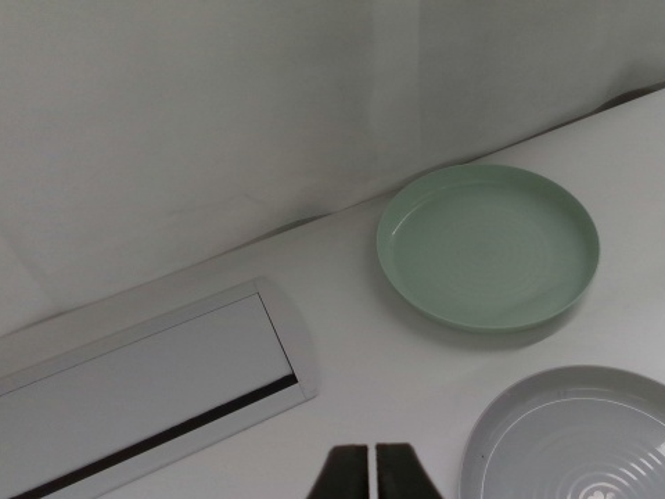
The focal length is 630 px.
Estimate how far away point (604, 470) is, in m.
0.420
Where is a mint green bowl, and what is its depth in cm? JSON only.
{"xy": [488, 250], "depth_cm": 54.8}
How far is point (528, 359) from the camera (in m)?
0.477
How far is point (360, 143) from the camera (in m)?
0.528
